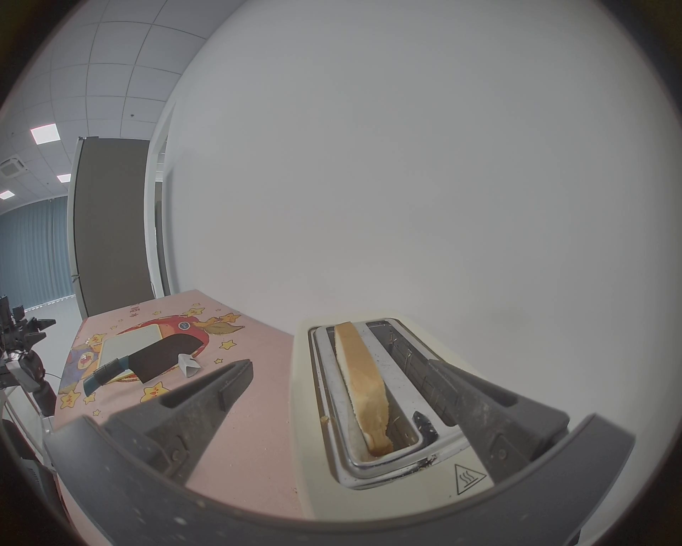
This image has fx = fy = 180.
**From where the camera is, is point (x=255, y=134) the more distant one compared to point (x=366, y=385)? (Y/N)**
Y

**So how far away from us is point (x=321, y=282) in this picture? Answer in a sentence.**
It's about 37.5 cm away.

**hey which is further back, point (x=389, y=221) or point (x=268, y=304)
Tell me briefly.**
Looks like point (x=268, y=304).

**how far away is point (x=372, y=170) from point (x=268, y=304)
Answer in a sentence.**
I get 41.1 cm.

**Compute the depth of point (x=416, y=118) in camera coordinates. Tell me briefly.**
Looks like 22.9 cm.

